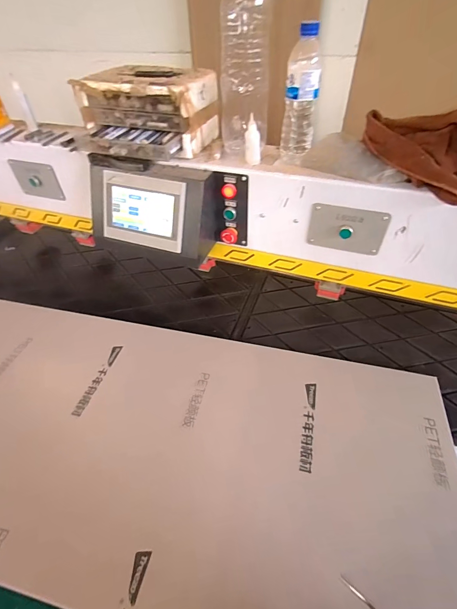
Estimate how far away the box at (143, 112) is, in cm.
69.1
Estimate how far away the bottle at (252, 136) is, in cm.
64.2
